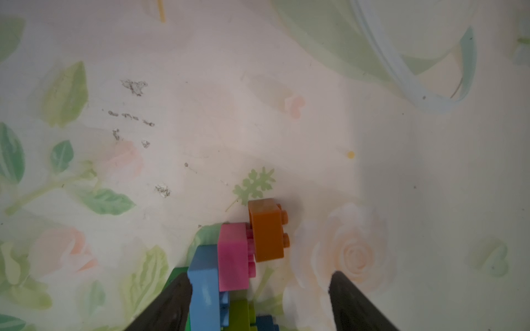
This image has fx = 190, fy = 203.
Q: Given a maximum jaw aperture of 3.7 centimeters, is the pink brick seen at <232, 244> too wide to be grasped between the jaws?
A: No.
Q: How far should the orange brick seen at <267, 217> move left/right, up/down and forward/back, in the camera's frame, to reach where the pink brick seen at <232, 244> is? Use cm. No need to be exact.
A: 2 centimeters left; 2 centimeters down; 0 centimeters forward.
